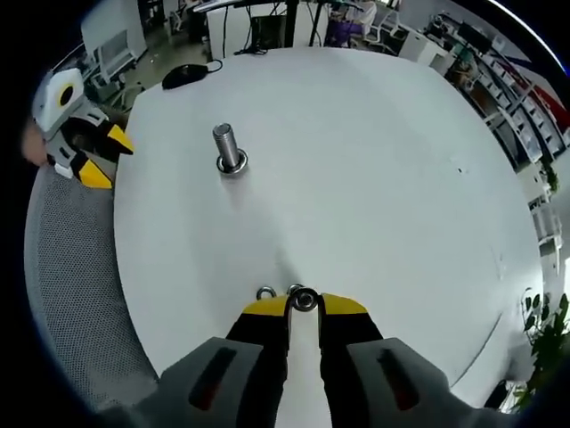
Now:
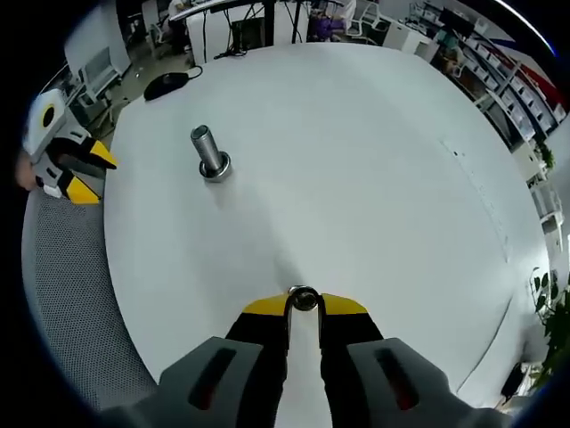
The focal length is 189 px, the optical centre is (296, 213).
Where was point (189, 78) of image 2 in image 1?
[208, 71]
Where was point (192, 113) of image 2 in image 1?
[212, 107]
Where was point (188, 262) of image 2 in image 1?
[197, 251]
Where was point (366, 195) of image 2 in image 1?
[371, 204]
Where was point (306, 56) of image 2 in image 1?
[326, 61]
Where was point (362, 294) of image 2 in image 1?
[359, 296]
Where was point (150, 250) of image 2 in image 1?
[160, 236]
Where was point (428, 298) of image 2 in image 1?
[420, 307]
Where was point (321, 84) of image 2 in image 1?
[339, 91]
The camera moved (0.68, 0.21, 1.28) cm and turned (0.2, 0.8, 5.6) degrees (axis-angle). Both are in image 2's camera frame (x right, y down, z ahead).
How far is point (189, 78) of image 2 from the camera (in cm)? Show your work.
Match in image 1: (208, 71)
Lens distortion: too large to triangulate
Estimated depth ≈ 28.0 cm
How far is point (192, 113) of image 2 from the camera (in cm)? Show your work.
Match in image 1: (212, 107)
Lens distortion: too large to triangulate
Estimated depth ≈ 24.0 cm
